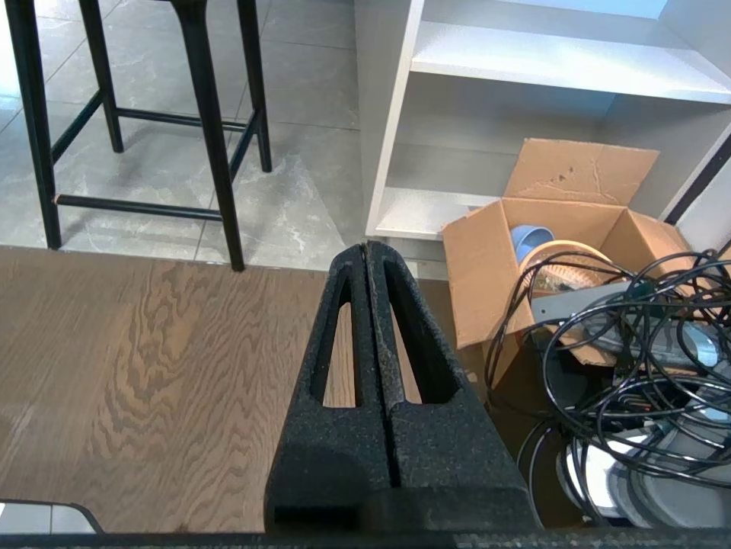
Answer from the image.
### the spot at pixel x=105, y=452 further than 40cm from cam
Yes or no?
Yes

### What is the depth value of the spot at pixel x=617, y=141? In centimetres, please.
Maybe 116cm.

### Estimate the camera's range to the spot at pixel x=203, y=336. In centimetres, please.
It's about 92cm away.

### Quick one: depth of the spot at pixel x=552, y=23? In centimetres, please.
It's about 97cm away.

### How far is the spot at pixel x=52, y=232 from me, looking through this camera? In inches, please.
I'd estimate 38in.

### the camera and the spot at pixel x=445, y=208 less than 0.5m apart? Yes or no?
No

